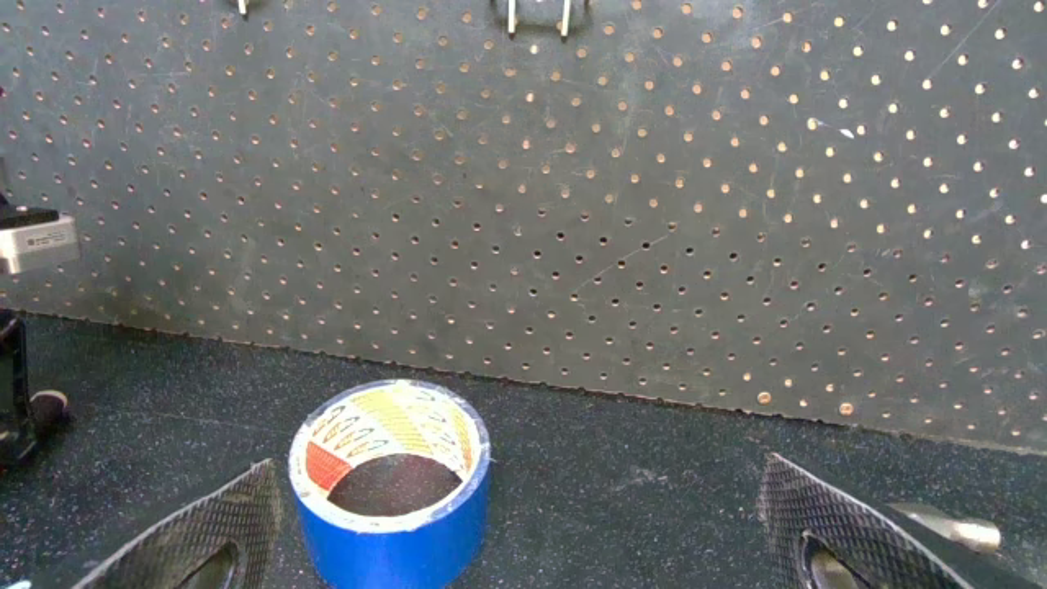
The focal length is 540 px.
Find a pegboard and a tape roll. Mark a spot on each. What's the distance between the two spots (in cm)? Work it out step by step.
Pegboard: pixel (696, 205), depth ≈ 30.4 cm
Tape roll: pixel (398, 426), depth ≈ 29.6 cm
Offset across the image ≈ 20.8 cm
Depth offset = 30.4 - 29.6 = 0.8 cm
Distance = sqrt(offset across the image^2 + depth offset^2) = sqrt(20.8^2 + 0.8^2) = 20.8 cm
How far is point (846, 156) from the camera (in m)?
0.283
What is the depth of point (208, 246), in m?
0.361
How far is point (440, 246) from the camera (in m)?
0.337
